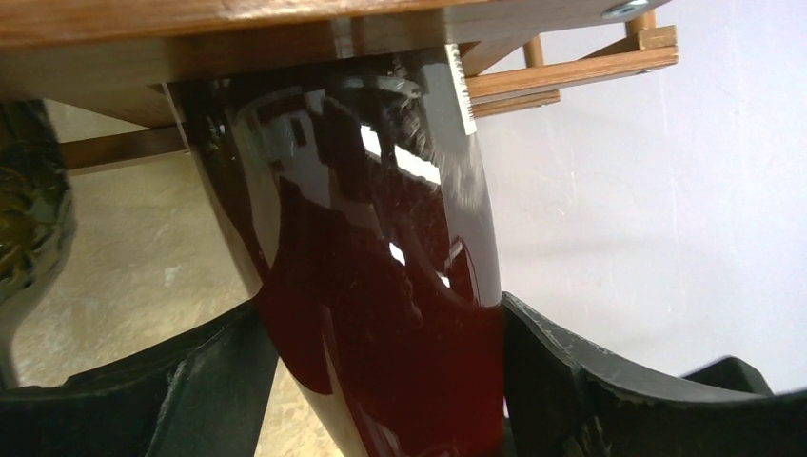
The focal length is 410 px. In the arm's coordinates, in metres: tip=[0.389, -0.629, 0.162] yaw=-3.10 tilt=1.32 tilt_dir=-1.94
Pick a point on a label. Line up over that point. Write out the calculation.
Label: pixel (452, 49)
Going straight down, the gripper lands at: (179, 310)
Gap right in the picture ≈ -0.053 m (measured in the arm's xy plane; from this camera angle, the point appears right of the landing spot)
Gap up in the picture ≈ 0.046 m
Picture right, in the arm's axes = (cos(yaw), sin(yaw)) = (cos(-3.10), sin(-3.10)) = (-0.999, -0.042)
Picture up, in the arm's axes = (-sin(yaw), cos(yaw)) = (0.042, -0.999)
Move = gap right × picture right + gap up × picture up = -0.053 × (-0.999, -0.042) + 0.046 × (0.042, -0.999) = (0.055, -0.044) m
New position = tip + move = (0.389, -0.629) + (0.055, -0.044) = (0.444, -0.673) m
Length of the move = √(0.055² + (-0.044)²) = 0.070 m
Lined up before the move (within 0.02 m)? 0.070 ≥ 0.02, so no
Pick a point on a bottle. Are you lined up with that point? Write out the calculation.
Bottle: pixel (334, 148)
Going straight down, the gripper lands at: (179, 310)
Gap right in the picture ≈ -0.066 m (measured in the arm's xy plane; from this camera angle, the point appears right of the landing spot)
Gap up in the picture ≈ 0.023 m
Picture right, in the arm's axes = (cos(yaw), sin(yaw)) = (cos(-3.10), sin(-3.10)) = (-0.999, -0.042)
Picture up, in the arm's axes = (-sin(yaw), cos(yaw)) = (0.042, -0.999)
Move = gap right × picture right + gap up × picture up = -0.066 × (-0.999, -0.042) + 0.023 × (0.042, -0.999) = (0.067, -0.020) m
New position = tip + move = (0.389, -0.629) + (0.067, -0.020) = (0.456, -0.649) m
Length of the move = √(0.067² + (-0.020)²) = 0.070 m
Lined up (within 0.02 m)? 0.070 ≥ 0.02, so no
